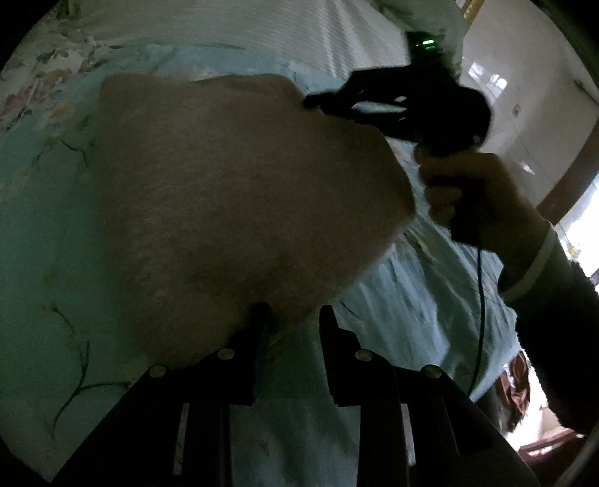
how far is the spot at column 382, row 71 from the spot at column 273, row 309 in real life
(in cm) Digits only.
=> 20.4
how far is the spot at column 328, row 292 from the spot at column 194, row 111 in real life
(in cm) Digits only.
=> 18.7
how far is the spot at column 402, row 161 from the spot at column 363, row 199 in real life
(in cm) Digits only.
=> 25.5
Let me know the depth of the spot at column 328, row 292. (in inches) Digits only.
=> 5.7
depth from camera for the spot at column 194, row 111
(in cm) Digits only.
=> 16.2
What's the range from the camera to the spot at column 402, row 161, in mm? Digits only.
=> 360
